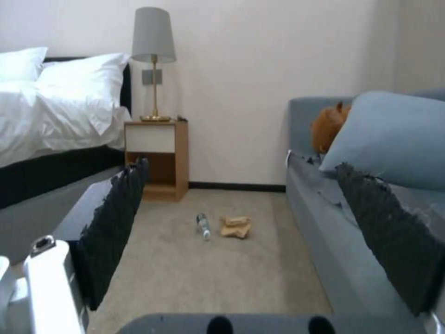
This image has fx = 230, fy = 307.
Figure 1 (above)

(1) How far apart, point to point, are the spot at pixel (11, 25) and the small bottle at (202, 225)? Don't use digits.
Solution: Two hundred twenty-eight centimetres.
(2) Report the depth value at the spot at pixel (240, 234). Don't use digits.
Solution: One hundred fifteen centimetres.
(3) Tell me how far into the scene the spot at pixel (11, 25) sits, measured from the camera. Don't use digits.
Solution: Two hundred centimetres.
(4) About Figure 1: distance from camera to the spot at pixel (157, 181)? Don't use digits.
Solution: One hundred eighty-two centimetres.
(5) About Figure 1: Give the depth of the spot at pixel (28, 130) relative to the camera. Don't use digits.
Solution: Ninety-four centimetres.
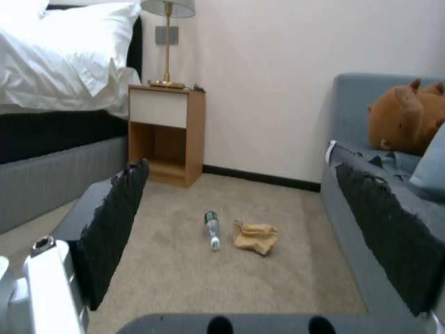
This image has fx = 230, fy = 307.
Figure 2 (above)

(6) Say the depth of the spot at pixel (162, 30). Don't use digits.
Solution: One hundred sixty centimetres.
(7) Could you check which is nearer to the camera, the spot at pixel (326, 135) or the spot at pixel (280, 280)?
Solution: The spot at pixel (280, 280).
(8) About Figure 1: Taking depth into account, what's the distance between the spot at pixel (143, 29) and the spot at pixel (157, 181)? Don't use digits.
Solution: Eighty-four centimetres.
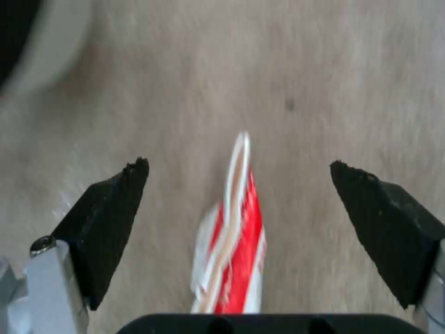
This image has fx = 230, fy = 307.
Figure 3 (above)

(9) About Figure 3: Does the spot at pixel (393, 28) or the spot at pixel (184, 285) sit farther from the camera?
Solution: The spot at pixel (393, 28).
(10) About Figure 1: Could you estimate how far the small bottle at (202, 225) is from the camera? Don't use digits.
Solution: One hundred nineteen centimetres.
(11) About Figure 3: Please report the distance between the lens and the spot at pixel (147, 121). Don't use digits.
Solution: Thirty-one centimetres.
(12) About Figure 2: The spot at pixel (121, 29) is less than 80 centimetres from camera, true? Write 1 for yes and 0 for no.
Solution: 0
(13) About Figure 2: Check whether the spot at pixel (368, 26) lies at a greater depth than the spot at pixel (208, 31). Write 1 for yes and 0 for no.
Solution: 0
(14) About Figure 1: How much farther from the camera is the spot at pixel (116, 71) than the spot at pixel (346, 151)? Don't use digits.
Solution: One hundred two centimetres.
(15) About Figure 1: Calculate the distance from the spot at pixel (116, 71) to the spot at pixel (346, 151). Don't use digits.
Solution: One hundred seventy-two centimetres.
